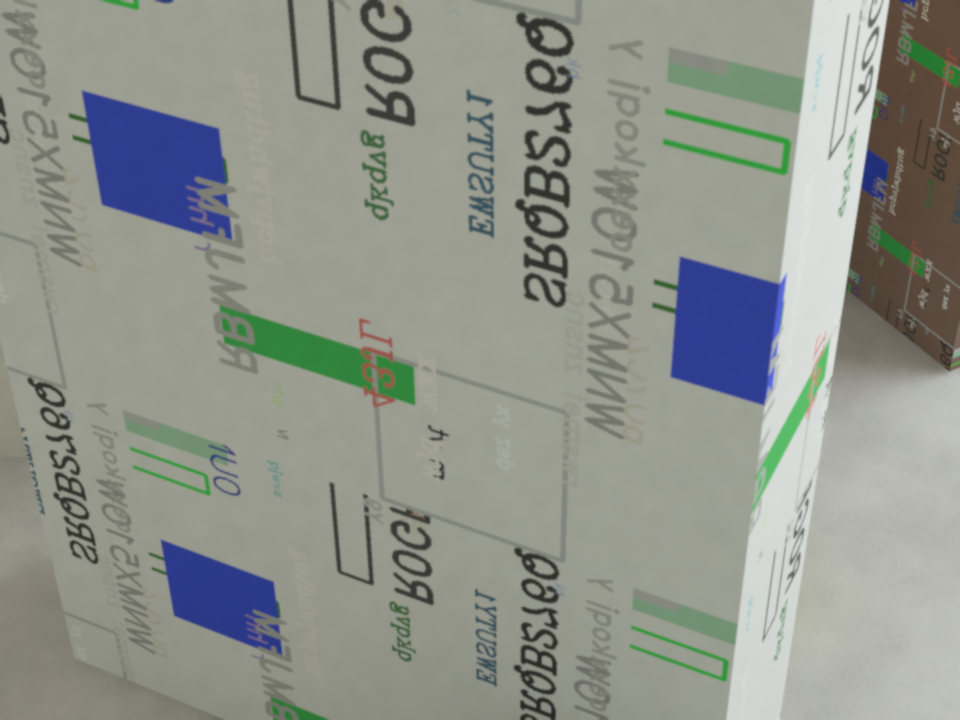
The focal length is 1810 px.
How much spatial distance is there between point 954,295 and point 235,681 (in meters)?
0.283

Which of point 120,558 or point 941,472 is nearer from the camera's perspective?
point 120,558

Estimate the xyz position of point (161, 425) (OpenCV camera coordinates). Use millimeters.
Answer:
(-80, 16, 456)

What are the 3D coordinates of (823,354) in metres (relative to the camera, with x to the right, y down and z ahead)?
(0.077, -0.001, 0.404)

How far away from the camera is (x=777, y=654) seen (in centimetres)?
46.7

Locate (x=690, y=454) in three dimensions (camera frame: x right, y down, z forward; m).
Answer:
(0.044, 0.020, 0.378)

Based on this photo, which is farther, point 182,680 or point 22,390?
point 182,680

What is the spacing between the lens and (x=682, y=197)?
0.339m

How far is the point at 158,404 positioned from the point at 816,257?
174mm

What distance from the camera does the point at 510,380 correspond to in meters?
0.390

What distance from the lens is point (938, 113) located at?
0.600 meters

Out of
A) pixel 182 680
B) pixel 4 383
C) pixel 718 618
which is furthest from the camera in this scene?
pixel 4 383

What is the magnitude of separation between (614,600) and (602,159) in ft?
0.392

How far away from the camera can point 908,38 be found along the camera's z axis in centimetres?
60.0

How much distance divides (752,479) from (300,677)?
6.79 inches

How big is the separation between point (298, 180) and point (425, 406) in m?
0.060

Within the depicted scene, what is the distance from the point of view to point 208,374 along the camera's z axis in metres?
0.435

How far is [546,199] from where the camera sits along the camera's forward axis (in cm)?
35.5

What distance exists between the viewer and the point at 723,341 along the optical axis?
0.356 m

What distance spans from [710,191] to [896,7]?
11.58 inches

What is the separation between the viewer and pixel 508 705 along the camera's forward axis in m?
0.460

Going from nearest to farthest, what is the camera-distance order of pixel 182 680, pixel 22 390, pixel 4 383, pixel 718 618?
pixel 718 618 < pixel 22 390 < pixel 182 680 < pixel 4 383
